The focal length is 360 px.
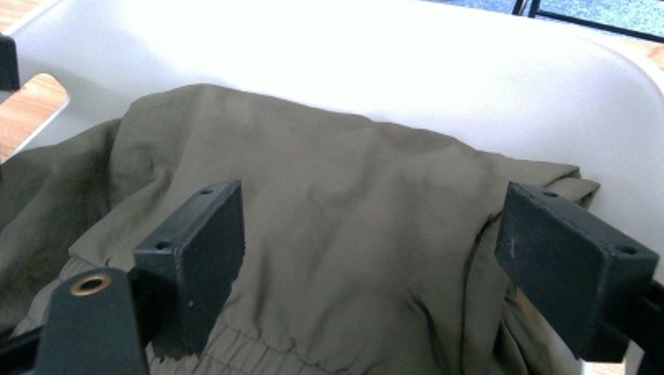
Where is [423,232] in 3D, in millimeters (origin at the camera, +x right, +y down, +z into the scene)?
(38, 19, 149)

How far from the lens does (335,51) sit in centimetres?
17.5

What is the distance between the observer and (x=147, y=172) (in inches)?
7.74

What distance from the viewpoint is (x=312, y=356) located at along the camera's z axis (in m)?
0.137

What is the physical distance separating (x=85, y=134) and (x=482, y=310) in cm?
20.4

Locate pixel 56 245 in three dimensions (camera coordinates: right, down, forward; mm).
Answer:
(-130, 27, 167)

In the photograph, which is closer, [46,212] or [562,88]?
[562,88]

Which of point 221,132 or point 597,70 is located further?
point 221,132

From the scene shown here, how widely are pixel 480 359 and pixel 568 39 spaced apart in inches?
4.54

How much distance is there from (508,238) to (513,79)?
87 mm

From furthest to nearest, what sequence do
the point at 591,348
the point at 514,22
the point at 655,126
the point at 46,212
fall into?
1. the point at 46,212
2. the point at 514,22
3. the point at 655,126
4. the point at 591,348

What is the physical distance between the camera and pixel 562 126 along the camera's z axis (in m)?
0.146

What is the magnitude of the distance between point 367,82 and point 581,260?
0.448 ft

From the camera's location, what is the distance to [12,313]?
15.7 centimetres

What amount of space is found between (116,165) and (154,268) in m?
0.153

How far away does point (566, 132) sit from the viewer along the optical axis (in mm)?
145

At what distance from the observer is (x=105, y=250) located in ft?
0.523

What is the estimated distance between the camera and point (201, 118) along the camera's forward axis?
202mm

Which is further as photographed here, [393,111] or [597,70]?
[393,111]

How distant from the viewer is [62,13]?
18.5cm

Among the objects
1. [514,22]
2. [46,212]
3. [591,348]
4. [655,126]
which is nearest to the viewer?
[591,348]

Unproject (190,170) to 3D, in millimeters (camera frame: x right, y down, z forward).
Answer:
(-73, -9, 183)

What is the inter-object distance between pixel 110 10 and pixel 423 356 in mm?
235
